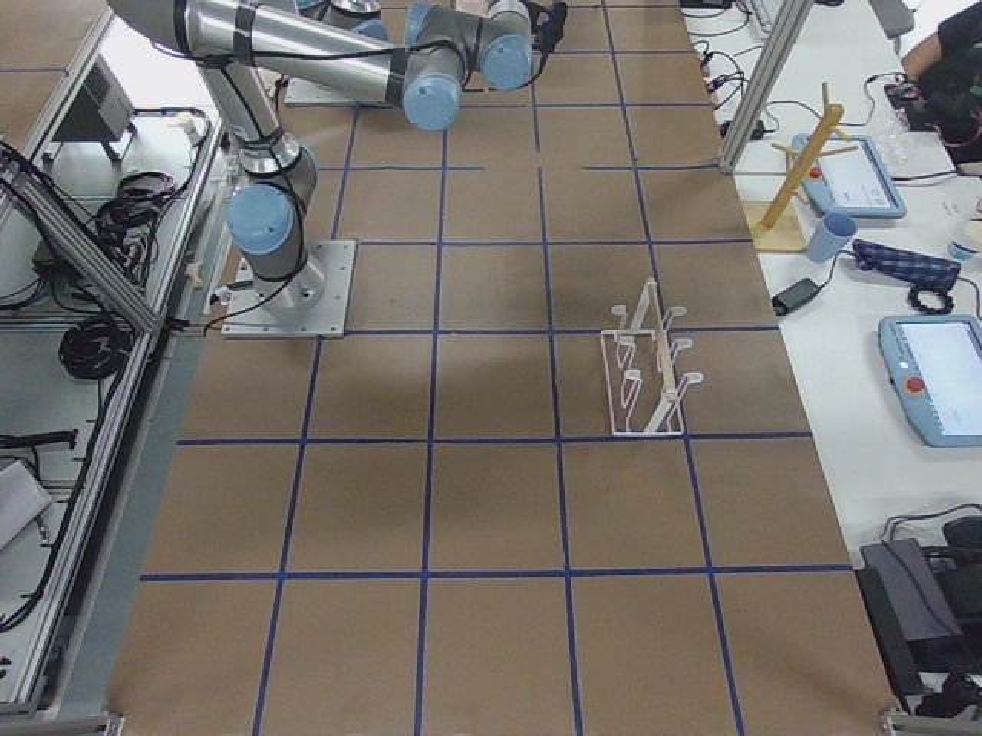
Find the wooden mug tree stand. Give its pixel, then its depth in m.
(778, 229), 1.396 m
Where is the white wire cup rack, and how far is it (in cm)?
(645, 388), 110.9 cm
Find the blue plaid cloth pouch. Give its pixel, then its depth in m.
(893, 264), 1.306 m
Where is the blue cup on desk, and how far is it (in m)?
(835, 229), 1.309 m
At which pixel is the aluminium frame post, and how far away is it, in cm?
(783, 37), 111.3 cm
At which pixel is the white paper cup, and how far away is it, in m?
(962, 252), 1.327 m
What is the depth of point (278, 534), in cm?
97.9
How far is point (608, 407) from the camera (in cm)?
108.8
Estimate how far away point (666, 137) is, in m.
1.471
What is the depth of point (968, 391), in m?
1.161
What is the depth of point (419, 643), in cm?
89.5
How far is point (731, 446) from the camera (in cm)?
104.8
